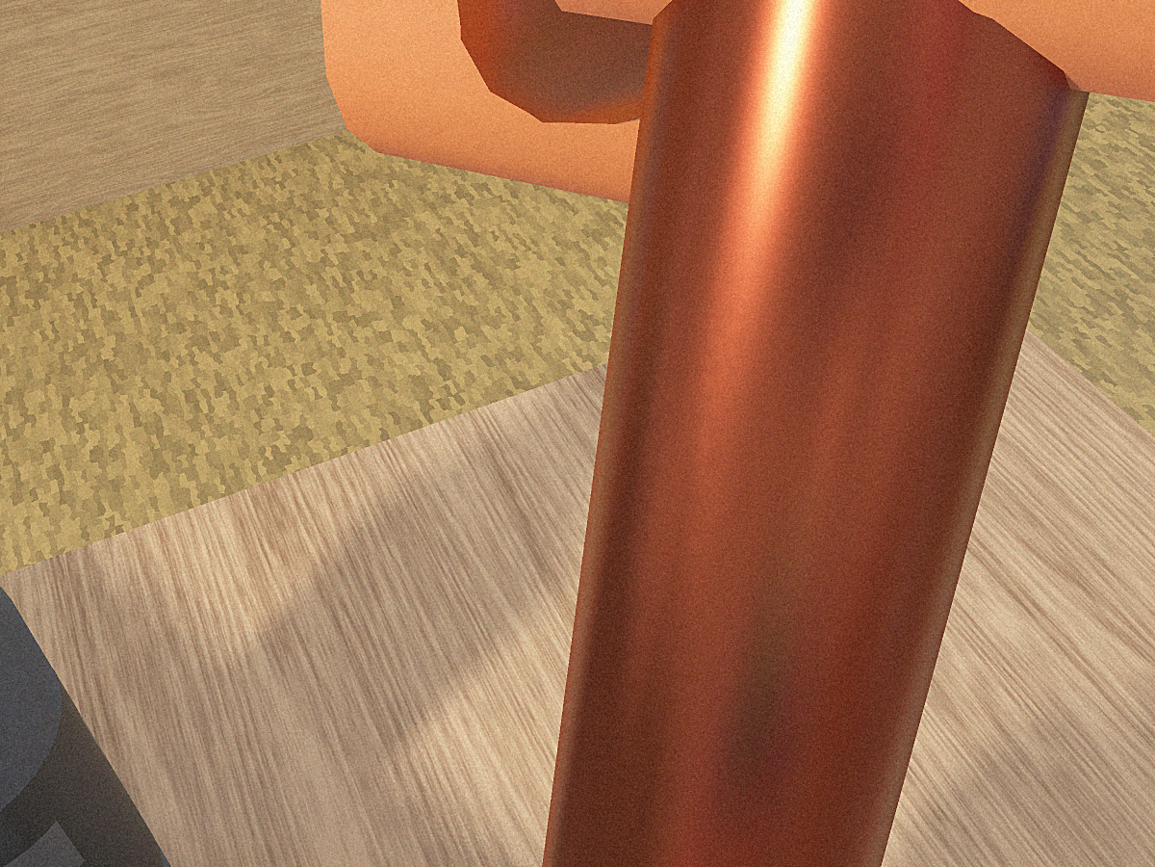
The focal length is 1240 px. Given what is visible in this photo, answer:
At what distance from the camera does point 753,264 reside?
0.171m

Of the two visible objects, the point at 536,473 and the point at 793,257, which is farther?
the point at 536,473

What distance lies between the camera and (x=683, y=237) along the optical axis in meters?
0.178

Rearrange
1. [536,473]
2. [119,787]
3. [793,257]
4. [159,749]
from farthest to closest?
[536,473] → [159,749] → [119,787] → [793,257]

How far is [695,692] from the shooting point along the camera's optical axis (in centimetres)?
19.8

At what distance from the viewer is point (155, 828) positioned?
51.5cm

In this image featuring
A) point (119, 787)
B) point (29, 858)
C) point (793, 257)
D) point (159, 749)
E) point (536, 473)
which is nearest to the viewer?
point (793, 257)

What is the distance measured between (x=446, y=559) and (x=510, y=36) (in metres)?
0.371

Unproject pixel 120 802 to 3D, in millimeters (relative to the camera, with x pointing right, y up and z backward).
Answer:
(-156, -126, -423)

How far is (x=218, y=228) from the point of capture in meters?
2.465

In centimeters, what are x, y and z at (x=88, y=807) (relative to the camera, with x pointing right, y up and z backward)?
(-15.6, -11.9, -39.5)

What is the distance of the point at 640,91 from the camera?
262 mm

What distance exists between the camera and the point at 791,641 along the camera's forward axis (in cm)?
19.0

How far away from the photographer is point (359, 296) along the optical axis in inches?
90.13

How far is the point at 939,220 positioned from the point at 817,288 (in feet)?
0.060

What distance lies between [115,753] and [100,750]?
13.6 cm

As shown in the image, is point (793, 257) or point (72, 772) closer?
point (793, 257)

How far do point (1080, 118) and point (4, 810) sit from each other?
0.337 metres

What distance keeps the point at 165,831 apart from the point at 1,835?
159 millimetres

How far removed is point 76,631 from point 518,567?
0.698 feet

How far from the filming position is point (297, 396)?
6.894ft

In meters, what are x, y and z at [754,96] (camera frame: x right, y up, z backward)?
(0.023, 0.045, -0.164)
